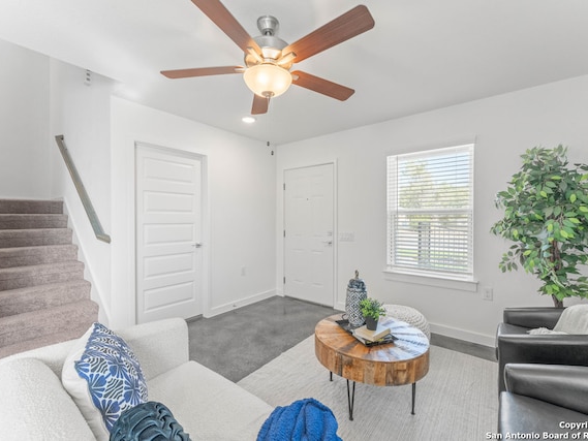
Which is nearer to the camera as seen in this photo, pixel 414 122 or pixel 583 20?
pixel 583 20

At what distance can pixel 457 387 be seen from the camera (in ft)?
7.02

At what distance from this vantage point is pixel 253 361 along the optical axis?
2.58 metres

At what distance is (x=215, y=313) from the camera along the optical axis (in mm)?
3837

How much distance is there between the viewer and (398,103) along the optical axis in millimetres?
3039

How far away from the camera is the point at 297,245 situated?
4558mm

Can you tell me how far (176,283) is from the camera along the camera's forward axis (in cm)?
353

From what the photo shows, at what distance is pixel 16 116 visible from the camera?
4.09m

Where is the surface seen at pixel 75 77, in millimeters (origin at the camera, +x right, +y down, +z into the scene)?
(-2592, -1699, 3458)

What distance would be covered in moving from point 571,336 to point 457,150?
2120mm

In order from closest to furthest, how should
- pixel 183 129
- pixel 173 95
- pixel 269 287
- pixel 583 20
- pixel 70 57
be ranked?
pixel 583 20 → pixel 70 57 → pixel 173 95 → pixel 183 129 → pixel 269 287

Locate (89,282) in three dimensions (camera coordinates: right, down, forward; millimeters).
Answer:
(-2177, 661, 3094)

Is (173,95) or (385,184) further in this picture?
(385,184)

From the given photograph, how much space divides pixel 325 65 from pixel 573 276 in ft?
9.25

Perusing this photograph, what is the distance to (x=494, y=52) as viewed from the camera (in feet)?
6.85

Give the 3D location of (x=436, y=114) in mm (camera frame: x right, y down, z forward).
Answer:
(1613, -1201, 3204)

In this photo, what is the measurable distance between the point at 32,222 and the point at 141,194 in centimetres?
149

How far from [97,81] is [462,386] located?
4.30 m

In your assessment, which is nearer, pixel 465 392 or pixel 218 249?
pixel 465 392

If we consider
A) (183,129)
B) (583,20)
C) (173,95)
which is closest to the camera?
(583,20)

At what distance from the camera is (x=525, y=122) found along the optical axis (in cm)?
270

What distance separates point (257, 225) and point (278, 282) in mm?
1045

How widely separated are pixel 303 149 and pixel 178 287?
264cm
